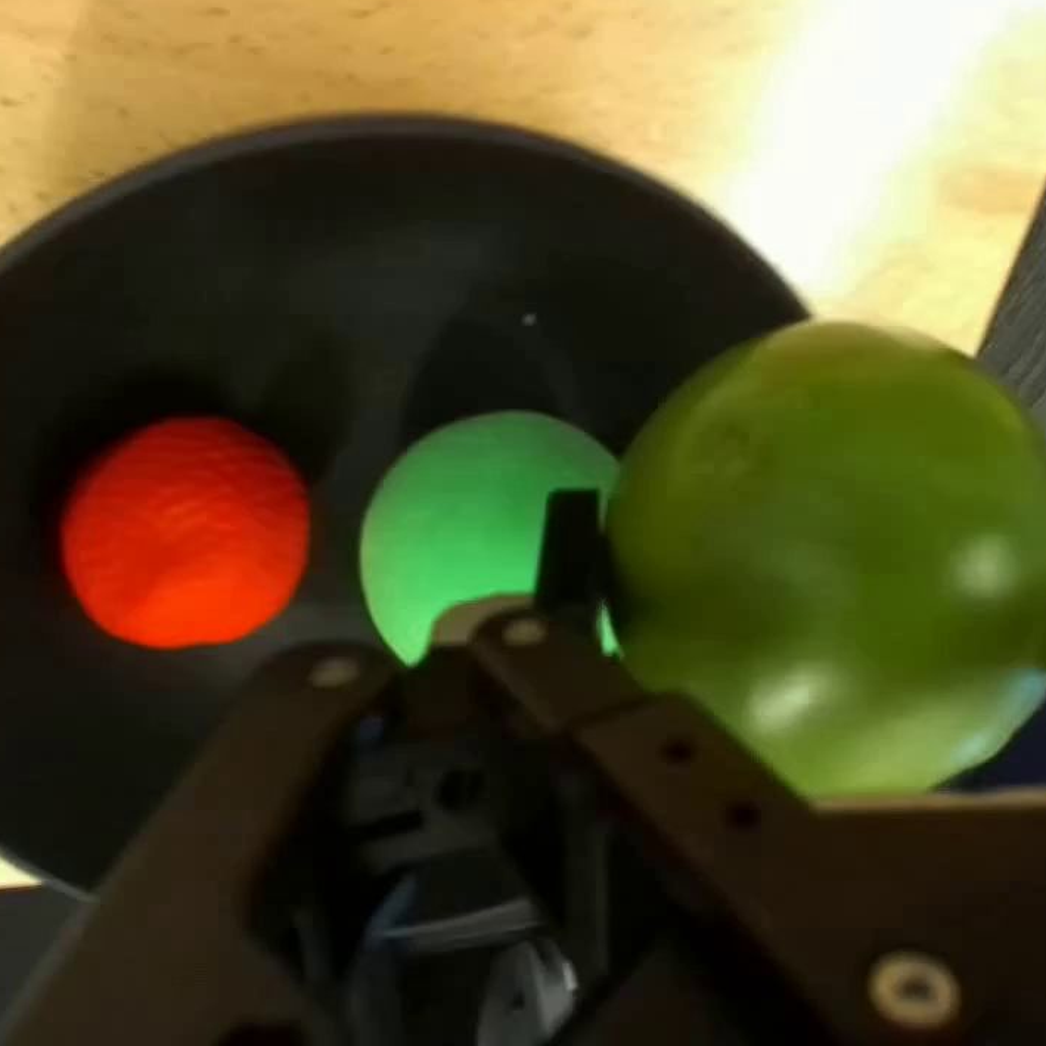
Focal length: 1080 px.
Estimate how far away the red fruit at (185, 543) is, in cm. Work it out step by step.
Physical size ≈ 4.3 cm
Endpoints: (185, 418), (185, 646)
Size in pixels = 646 - 418 = 228 px
Distance = focal length × physical size / size in pixels = 1080 × 4.3 / 228 = 20.4 cm
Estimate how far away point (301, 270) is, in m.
0.203
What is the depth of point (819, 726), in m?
0.132
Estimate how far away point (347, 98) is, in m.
0.198
